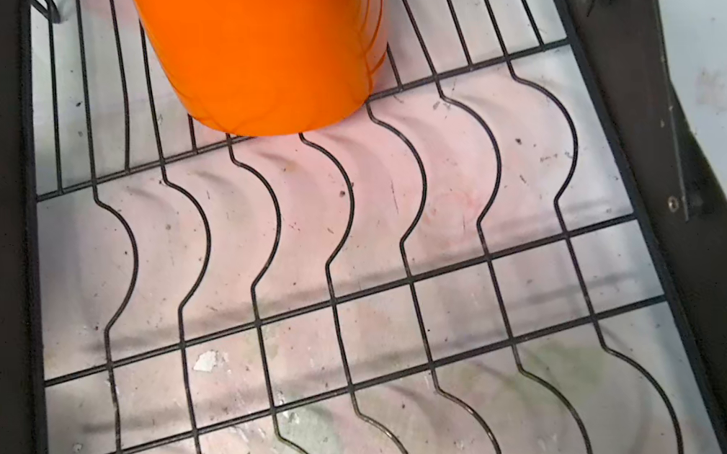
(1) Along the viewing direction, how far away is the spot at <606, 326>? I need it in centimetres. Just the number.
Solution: 21.1
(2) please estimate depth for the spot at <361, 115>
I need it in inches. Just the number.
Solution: 10.2
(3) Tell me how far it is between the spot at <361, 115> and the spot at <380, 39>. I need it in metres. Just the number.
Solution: 0.033
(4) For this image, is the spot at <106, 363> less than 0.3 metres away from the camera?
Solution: Yes
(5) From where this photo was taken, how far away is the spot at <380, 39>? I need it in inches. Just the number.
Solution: 9.6
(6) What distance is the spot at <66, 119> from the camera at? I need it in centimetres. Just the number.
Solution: 29.3
